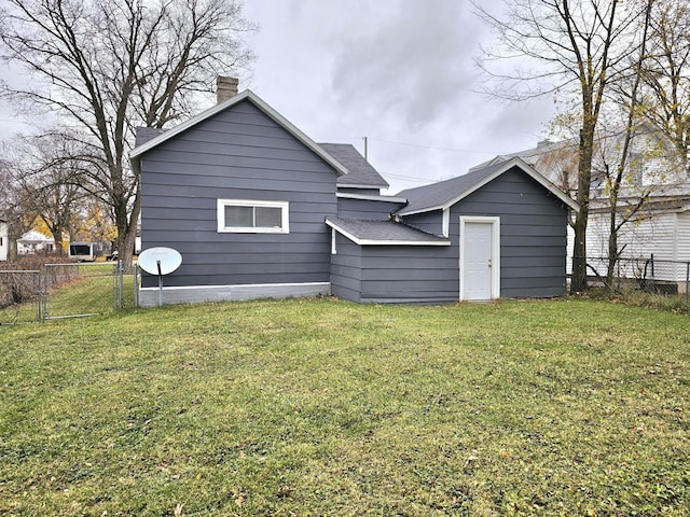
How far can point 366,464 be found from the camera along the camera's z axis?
2.70 meters

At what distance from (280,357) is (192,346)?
57.2 inches

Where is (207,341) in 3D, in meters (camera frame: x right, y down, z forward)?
(-2.06, 1.25, 5.89)

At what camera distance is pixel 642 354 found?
5172 millimetres

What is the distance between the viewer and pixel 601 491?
2.41 m

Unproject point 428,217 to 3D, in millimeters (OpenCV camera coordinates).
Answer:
(2223, -1104, 10438)

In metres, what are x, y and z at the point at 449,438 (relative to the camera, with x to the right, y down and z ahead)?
(0.80, 1.39, 3.02)

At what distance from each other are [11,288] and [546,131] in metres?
15.1

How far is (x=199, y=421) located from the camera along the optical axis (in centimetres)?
333

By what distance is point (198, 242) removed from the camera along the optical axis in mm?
9312

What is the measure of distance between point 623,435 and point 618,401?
0.76 meters

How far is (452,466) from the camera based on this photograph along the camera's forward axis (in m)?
2.67

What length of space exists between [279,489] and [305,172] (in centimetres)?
862

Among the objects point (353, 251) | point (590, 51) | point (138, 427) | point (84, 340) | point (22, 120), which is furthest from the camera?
point (22, 120)

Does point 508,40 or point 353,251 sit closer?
point 353,251

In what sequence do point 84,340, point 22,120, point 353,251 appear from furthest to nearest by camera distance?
1. point 22,120
2. point 353,251
3. point 84,340

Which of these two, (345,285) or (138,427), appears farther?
(345,285)

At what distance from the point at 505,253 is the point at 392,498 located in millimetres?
8906

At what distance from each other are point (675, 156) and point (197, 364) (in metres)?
12.0

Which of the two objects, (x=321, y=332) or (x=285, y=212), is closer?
(x=321, y=332)

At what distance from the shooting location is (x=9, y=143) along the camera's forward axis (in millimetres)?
22562

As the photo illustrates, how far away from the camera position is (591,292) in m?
11.2

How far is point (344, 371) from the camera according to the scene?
4539 mm
